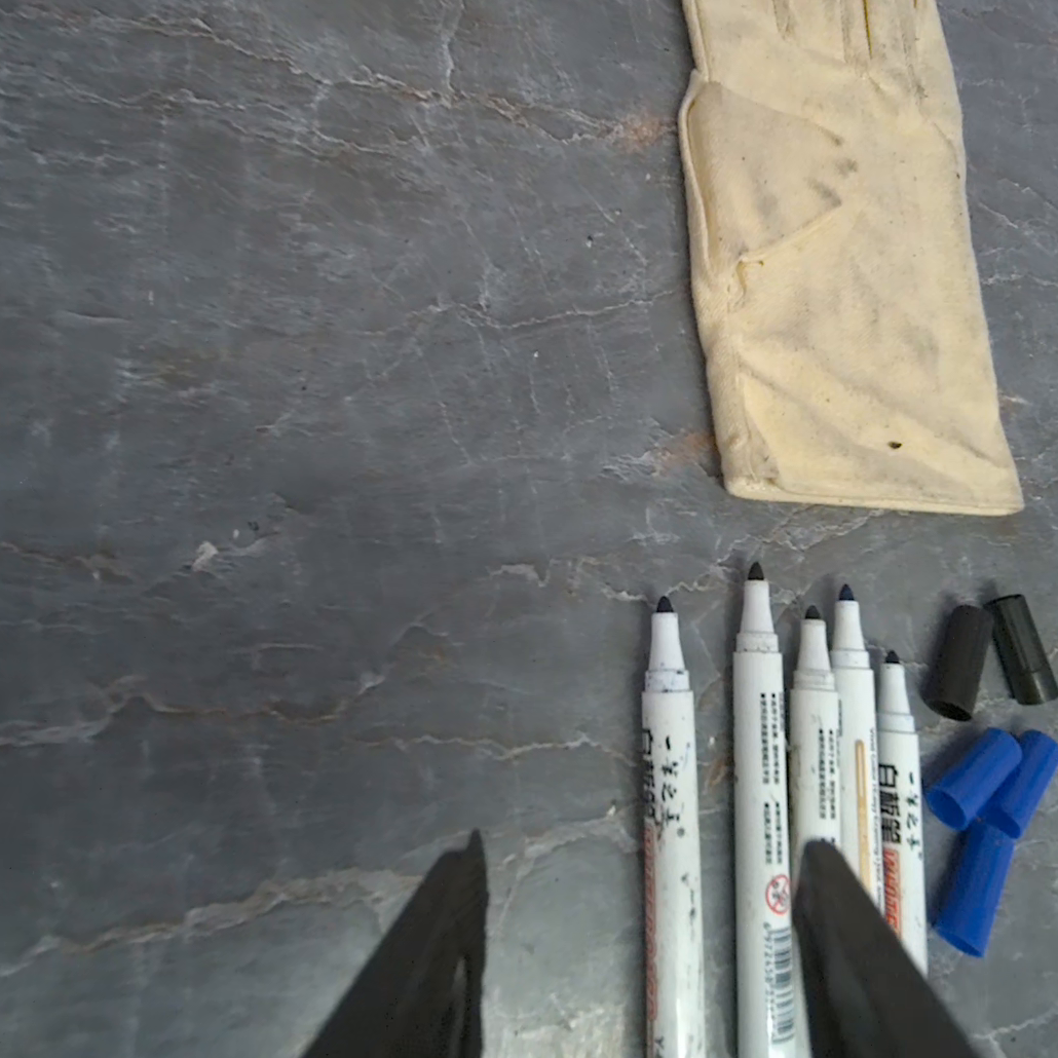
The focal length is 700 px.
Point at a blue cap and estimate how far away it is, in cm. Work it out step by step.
Location: (964, 790)
Endpoints: (937, 818), (1015, 741)
Size in the image = sqrt((1015 - 937)**2 + (818 - 741)**2) = 110 px
Actual size ~ 3.5 cm
Depth = focal length * actual size / size in the image = 700 * 3.5 / 110 = 22.3 cm
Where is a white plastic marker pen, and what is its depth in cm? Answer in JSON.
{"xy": [676, 982], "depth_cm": 16.5}
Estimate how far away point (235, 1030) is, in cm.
13.6
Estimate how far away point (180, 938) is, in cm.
13.6
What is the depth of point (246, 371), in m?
0.16
